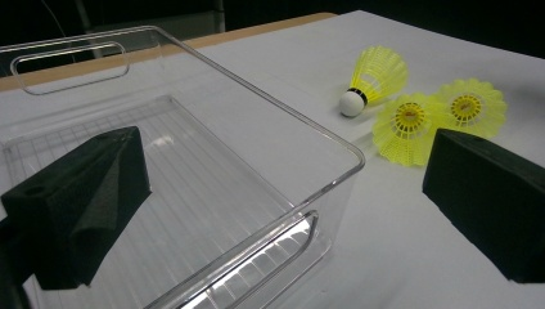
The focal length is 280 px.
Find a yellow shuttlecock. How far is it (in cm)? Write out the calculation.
Pixel: (381, 74)
Edges: (357, 59), (379, 98)
Size in pixels = √((379 − 357)² + (98 − 59)²) = 45 px
Actual size ≈ 5.1 cm
Distance = focal length × actual size / size in pixels = 280 × 5.1 / 45 = 31.7 cm
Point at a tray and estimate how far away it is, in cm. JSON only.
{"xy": [229, 231], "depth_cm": 18.9}
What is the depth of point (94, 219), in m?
0.062
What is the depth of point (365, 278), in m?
0.168
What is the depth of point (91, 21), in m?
1.188
